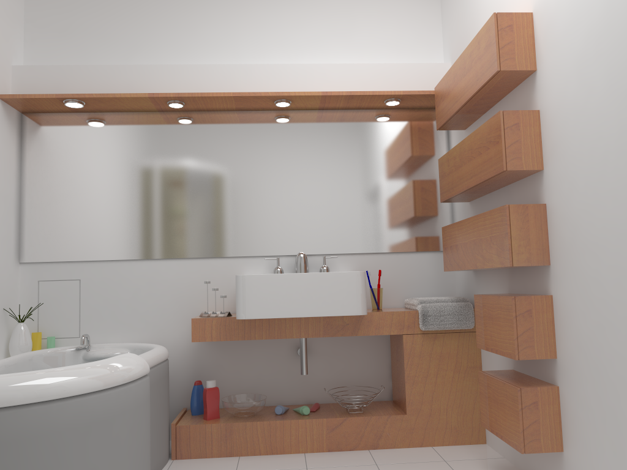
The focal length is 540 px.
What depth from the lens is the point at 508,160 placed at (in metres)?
2.16

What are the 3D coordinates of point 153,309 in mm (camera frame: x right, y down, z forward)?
(-933, 434, 3165)

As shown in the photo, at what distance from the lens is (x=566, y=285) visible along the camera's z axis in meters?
2.02

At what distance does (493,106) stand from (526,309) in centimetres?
107

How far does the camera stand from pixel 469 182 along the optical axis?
2549 mm

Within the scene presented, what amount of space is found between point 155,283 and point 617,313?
94.0 inches

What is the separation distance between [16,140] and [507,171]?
2690 millimetres

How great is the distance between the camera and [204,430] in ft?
9.10

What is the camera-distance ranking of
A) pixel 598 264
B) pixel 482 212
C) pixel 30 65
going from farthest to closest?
pixel 30 65 > pixel 482 212 > pixel 598 264

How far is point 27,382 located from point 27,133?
2.23 meters

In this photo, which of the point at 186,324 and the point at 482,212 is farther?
the point at 186,324

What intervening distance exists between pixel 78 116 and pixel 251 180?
110 centimetres

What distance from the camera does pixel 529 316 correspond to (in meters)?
2.11

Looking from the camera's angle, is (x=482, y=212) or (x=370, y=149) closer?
(x=482, y=212)

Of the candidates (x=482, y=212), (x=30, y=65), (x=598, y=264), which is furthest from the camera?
(x=30, y=65)

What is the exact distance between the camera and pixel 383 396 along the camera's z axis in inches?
126

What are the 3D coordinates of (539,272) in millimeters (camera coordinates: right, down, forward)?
(926, 152, 2222)

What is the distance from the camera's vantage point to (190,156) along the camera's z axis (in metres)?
3.25

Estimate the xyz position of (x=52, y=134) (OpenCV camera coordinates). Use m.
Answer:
(-1.54, -0.60, 3.21)

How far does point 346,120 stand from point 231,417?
6.07 feet

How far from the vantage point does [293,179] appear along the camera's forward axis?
328 cm

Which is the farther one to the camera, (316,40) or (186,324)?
(316,40)

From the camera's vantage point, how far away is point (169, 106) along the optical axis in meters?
3.13
